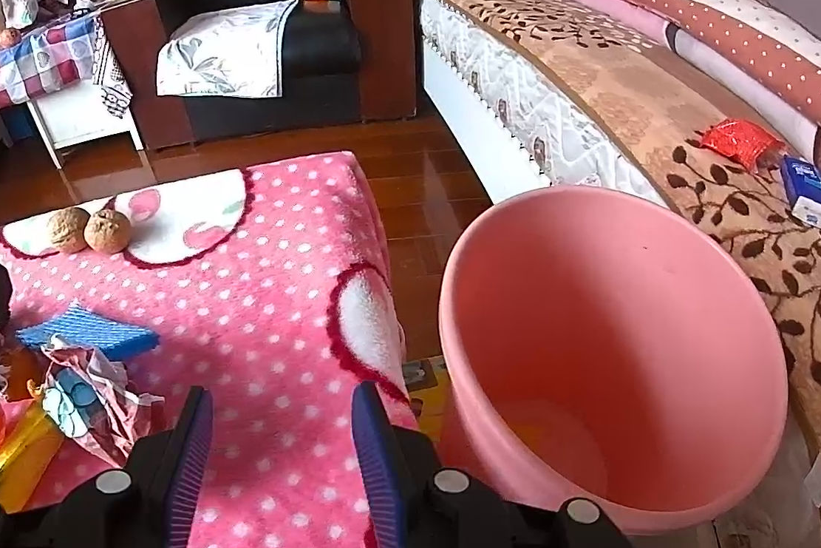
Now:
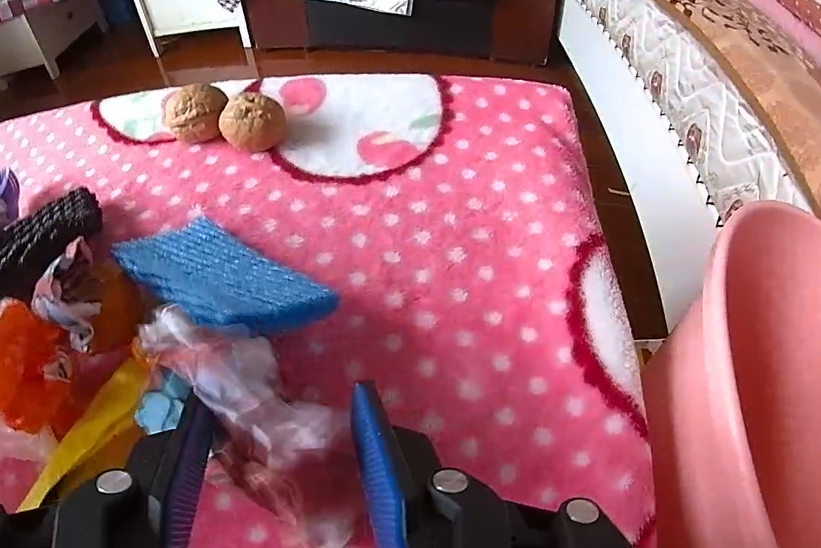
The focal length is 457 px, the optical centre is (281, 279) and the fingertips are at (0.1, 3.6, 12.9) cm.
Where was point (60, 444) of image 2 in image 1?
out of view
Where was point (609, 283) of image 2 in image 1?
[363, 295]
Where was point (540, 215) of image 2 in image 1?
[312, 259]
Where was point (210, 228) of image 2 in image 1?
[82, 311]
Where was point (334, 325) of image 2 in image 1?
[163, 362]
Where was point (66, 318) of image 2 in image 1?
out of view
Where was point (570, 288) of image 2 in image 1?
[330, 306]
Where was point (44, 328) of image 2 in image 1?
out of view
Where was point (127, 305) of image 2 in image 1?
[29, 368]
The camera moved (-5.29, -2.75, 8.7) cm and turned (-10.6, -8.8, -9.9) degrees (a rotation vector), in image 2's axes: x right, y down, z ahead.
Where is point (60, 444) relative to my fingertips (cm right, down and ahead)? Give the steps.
Same point in image 1: out of view, so can't triangulate
Depth by eye ~ 14.6 cm
Right of the camera ~ -8.1 cm
Down from the camera ~ 6.1 cm
From the fingertips = (right, down, depth) - fingertips = (-8.1, 6.1, 14.6) - (0.1, 3.6, 12.9) = (-8.2, 2.5, 1.7) cm
Between the fingers? no
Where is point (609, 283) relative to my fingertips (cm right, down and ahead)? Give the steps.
Same point in image 1: (363, 295)
Lens distortion: too large to triangulate
Depth by eye ~ 15.8 cm
Right of the camera ~ 14.0 cm
Down from the camera ~ 0.2 cm
From the fingertips = (right, down, depth) - fingertips = (14.0, 0.2, 15.8) - (0.1, 3.6, 12.9) = (13.9, -3.4, 2.9) cm
Between the fingers? no
